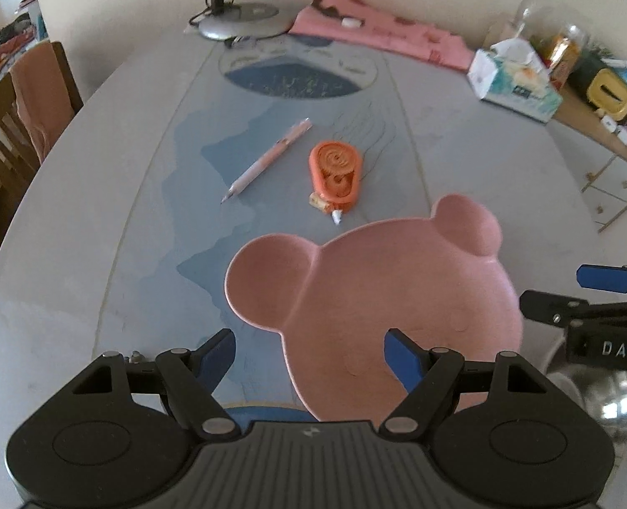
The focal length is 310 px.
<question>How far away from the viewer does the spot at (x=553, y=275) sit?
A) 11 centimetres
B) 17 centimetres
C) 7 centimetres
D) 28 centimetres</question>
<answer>D</answer>
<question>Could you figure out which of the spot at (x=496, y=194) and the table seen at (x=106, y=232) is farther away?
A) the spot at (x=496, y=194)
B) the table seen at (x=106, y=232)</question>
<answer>A</answer>
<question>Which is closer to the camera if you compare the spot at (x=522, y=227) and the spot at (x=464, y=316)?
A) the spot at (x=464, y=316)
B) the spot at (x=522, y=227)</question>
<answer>A</answer>
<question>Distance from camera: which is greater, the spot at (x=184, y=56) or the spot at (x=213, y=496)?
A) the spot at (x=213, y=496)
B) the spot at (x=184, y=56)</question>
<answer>B</answer>
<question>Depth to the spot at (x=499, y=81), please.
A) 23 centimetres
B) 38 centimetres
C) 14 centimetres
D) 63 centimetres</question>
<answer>B</answer>
